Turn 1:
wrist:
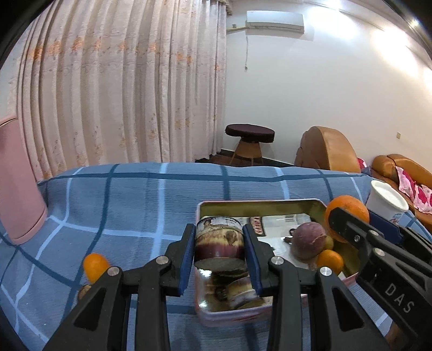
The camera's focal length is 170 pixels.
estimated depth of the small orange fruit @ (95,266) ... 13 cm
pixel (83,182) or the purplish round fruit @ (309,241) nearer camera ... The purplish round fruit @ (309,241)
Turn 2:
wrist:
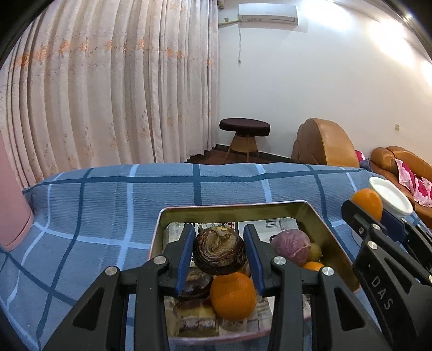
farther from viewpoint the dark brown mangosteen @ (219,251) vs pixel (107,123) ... Pixel (107,123)
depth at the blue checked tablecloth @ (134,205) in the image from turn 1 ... 24 cm
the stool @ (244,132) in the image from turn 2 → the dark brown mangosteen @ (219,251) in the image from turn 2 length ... 188 cm
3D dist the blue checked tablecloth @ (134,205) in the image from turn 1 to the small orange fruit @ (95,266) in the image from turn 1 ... 13 cm
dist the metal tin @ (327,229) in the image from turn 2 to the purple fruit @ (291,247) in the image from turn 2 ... 6 cm
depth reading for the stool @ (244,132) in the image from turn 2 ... 184 cm
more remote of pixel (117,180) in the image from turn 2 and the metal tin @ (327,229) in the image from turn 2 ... Pixel (117,180) in the image from turn 2
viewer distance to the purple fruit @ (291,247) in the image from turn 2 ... 14 cm
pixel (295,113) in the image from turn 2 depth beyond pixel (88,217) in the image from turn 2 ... 177 cm
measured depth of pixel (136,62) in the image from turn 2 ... 83 cm
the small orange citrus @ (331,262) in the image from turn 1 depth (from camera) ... 15 cm
